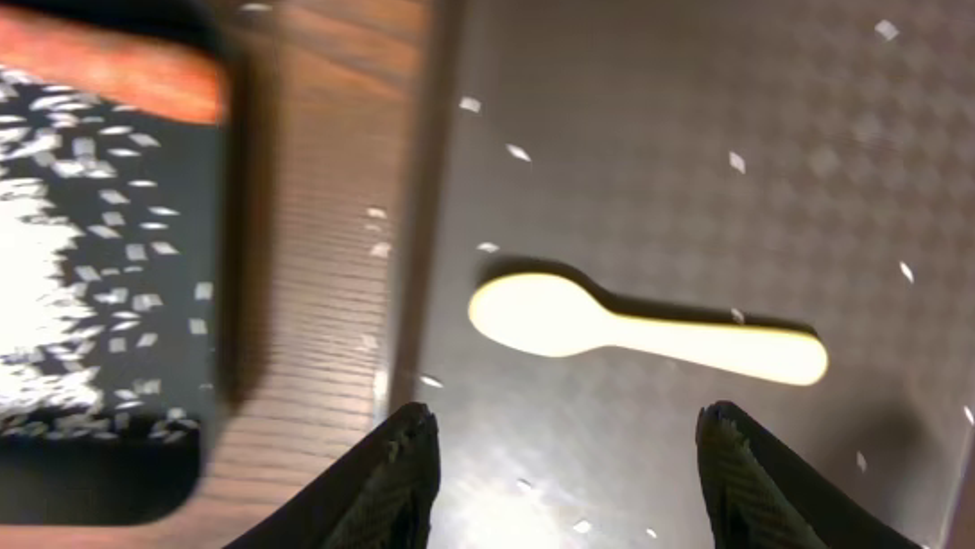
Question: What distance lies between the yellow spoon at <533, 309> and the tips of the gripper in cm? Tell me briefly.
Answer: Something like 14.6 centimetres.

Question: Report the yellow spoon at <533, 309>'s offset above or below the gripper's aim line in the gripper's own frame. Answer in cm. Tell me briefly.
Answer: It's 6.4 centimetres down in the gripper's frame.

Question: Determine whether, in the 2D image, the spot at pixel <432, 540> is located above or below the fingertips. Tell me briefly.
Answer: The spot at pixel <432, 540> appears below the fingertips in the 2D image.

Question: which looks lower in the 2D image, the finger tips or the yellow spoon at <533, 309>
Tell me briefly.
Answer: The finger tips are lower in the 2D image.

